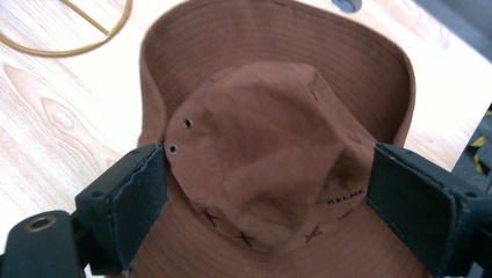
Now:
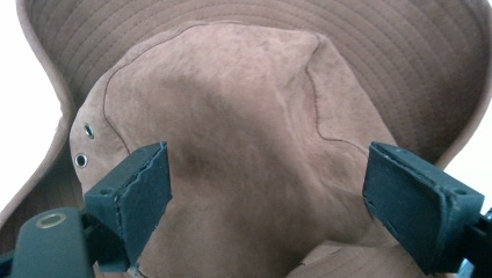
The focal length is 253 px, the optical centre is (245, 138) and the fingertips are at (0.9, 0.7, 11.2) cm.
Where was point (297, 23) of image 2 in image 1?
[297, 62]
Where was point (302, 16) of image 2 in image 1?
[296, 58]
